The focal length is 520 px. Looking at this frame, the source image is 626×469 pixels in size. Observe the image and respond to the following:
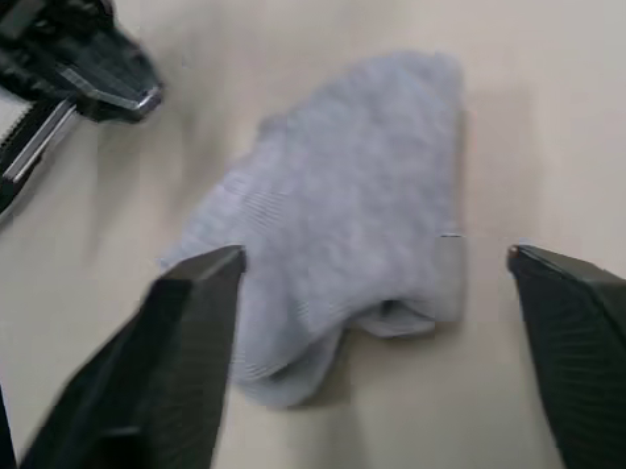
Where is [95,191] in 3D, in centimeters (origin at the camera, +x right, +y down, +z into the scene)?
(-12.2, -2.4, 29.8)

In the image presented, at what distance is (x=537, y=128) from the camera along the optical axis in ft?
0.48

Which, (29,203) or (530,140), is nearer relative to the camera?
(530,140)

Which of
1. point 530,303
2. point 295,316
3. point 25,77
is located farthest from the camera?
point 25,77

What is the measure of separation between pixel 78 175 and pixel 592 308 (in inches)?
12.23

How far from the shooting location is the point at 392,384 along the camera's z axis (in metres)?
0.14

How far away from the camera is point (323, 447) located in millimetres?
144

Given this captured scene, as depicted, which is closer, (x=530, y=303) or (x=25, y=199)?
(x=530, y=303)

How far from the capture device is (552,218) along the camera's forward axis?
132mm

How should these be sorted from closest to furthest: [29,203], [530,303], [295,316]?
1. [530,303]
2. [295,316]
3. [29,203]

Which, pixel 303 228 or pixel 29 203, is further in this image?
pixel 29 203

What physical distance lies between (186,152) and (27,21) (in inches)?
3.53

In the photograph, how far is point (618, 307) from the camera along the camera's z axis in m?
0.07

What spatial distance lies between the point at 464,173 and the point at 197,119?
159mm

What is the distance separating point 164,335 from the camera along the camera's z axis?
0.232 feet

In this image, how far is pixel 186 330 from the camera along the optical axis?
7.3 centimetres

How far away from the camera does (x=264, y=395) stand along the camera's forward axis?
14.7 cm

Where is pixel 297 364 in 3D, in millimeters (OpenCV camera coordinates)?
(-4, 35, 142)

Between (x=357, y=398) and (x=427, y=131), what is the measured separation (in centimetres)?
7.6

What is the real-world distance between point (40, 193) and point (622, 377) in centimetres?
35.1

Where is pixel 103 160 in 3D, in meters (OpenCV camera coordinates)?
(-0.122, -0.044, 0.310)

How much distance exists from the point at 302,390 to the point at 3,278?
0.826 ft

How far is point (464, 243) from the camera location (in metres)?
0.14
